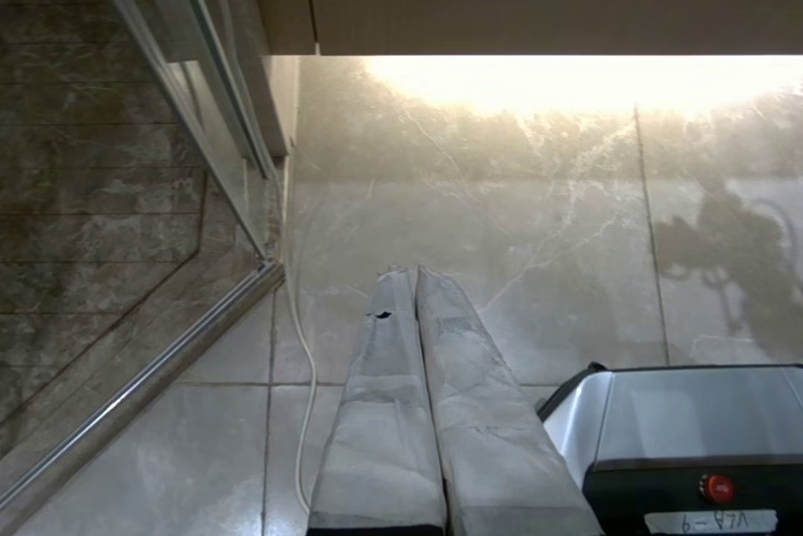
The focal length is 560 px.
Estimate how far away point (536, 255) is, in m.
0.856
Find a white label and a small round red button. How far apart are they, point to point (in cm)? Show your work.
White label: pixel (741, 521), depth: about 54.0 cm
Small round red button: pixel (718, 488), depth: about 53.6 cm
Offset across the image: about 4.1 cm
Depth offset = 54.0 - 53.6 = 0.4 cm
Total distance = sqrt(offset across the image^2 + depth offset^2) = sqrt(4.1^2 + 0.4^2) = 4.1 cm
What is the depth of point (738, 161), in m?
0.891
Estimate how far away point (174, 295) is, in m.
0.826
